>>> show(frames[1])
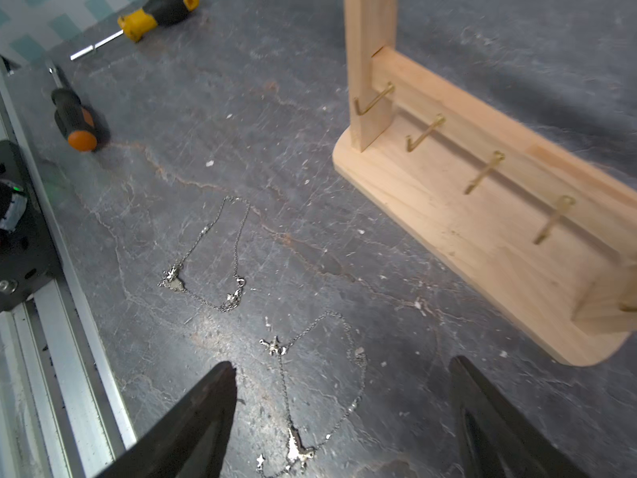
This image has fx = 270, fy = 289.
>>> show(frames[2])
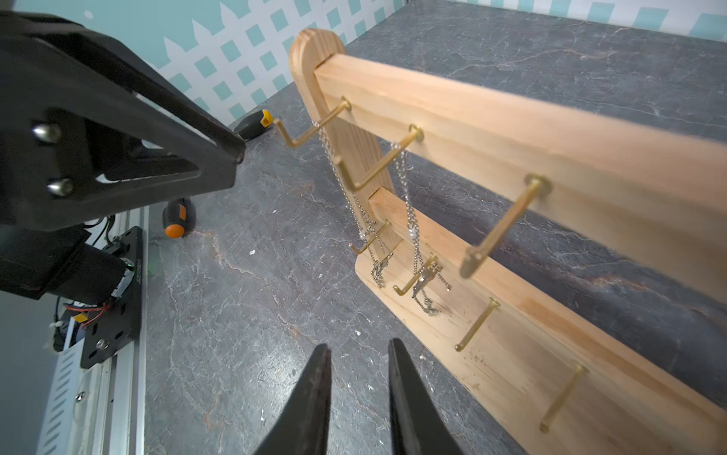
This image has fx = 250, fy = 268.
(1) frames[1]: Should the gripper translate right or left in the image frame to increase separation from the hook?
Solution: left
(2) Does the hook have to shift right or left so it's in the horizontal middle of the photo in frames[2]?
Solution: left
